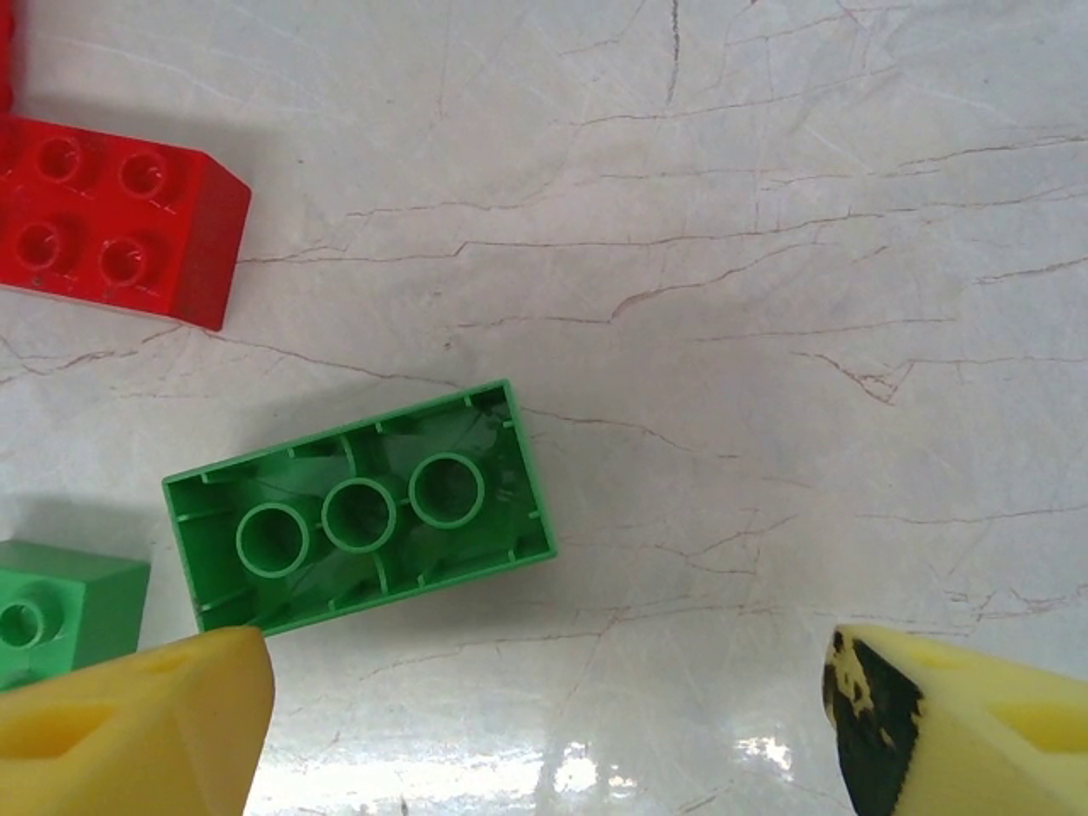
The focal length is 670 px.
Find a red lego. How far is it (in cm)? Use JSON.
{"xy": [123, 221], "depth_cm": 12.2}
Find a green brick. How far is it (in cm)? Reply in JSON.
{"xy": [398, 505], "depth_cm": 11.7}
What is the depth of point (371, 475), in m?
0.12
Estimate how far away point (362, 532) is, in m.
0.12
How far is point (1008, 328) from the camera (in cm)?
13.4
